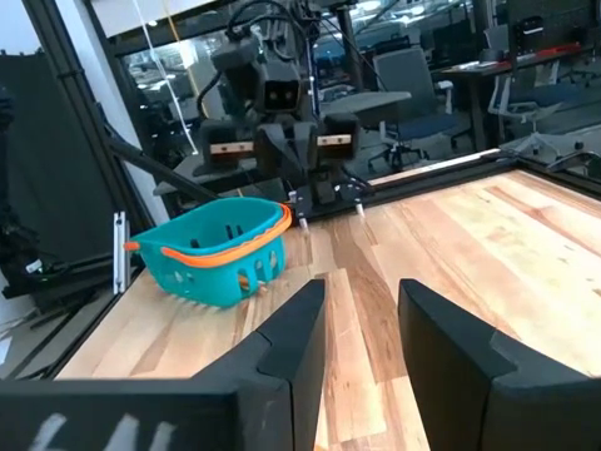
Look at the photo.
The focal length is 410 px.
camera range to the teal basket seen at (214,256): 47 centimetres
camera range to the spot at pixel (167,30): 321 centimetres
camera range to the spot at pixel (542,214): 53 centimetres
